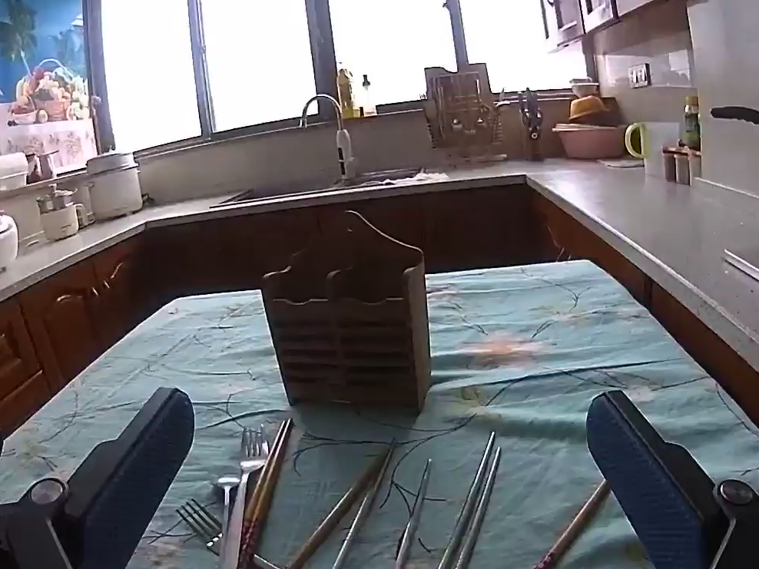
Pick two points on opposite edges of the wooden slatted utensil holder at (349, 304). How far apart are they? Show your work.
Actual size: about 18.9 cm
Opposite edges: (338, 216), (351, 404)
Apparent size = sqrt((351 - 338)^2 + (404 - 216)^2) = 188 px
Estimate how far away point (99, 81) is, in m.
2.178
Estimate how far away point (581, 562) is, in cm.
23.3
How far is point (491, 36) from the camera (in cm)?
206.6
